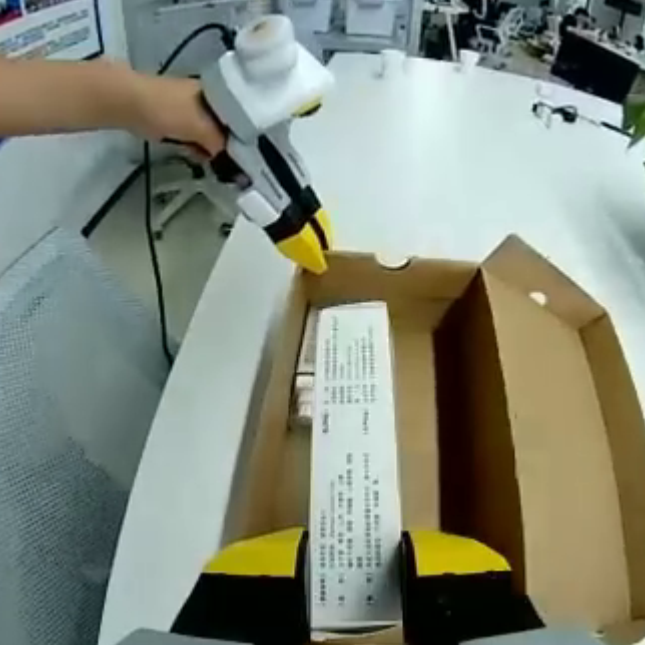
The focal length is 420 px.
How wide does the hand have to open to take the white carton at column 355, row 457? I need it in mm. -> About 26 millimetres.
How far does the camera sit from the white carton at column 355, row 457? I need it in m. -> About 0.124 metres.
